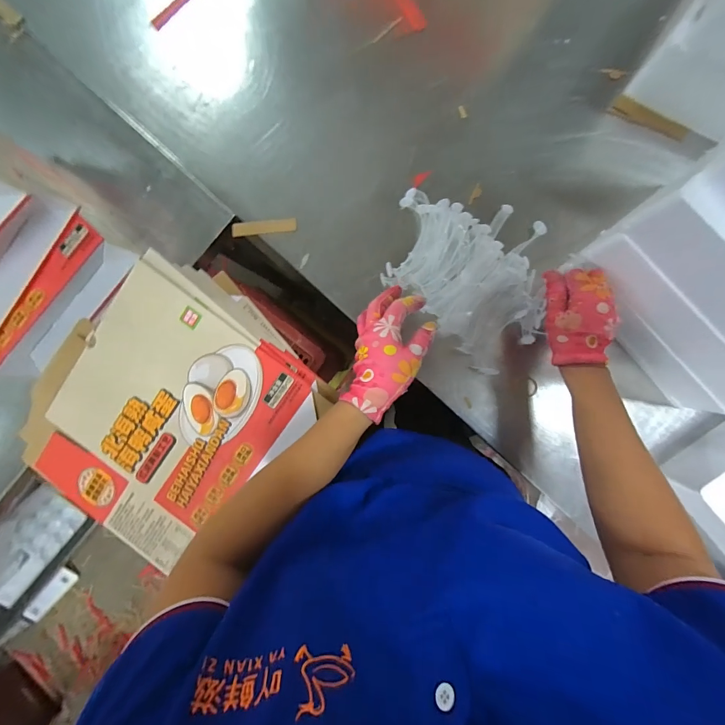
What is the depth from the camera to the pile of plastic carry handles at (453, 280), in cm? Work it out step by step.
Opposite edges: (496, 213), (495, 372)
True size across the view ≈ 23.5 cm
Apparent size = √((496 - 495)² + (372 - 213)²) = 159 px
Focal length ≈ 350 px
Depth = focal length × true size / apparent size = 350 × 23.5 / 159 = 51.7 cm
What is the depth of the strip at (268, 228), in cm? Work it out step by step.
Opposite edges: (231, 231), (297, 224)
True size across the view ≈ 11.0 cm
Apparent size = √((297 - 231)² + (231 - 224)²) = 66 px
Depth = focal length × true size / apparent size = 350 × 11.0 / 66 = 58.3 cm
